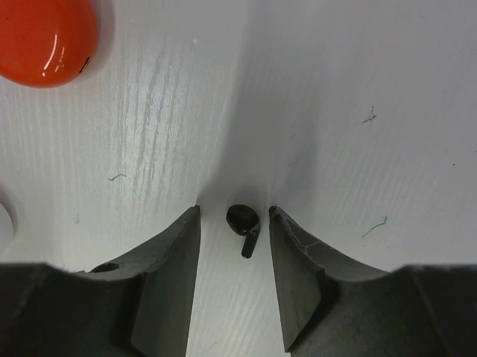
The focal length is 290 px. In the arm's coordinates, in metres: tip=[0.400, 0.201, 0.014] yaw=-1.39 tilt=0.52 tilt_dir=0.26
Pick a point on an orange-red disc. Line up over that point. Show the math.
Orange-red disc: at (48, 36)
Spot straight below the gripper: (234, 212)
Gap right in the picture ≈ -0.068 m
Gap up in the picture ≈ 0.080 m
Picture right, in the arm's axes = (cos(yaw), sin(yaw)) = (cos(-1.39), sin(-1.39)) = (0.180, -0.984)
Picture up, in the arm's axes = (-sin(yaw), cos(yaw)) = (0.984, 0.180)
Move = gap right × picture right + gap up × picture up = -0.068 × (0.180, -0.984) + 0.080 × (0.984, 0.180) = (0.066, 0.081) m
Target = tip + move = (0.400, 0.201) + (0.066, 0.081) = (0.466, 0.282) m
Length of the move = √(0.066² + 0.081²) = 0.104 m
Already lined up (within 0.02 m)? 0.104 ≥ 0.02, so no
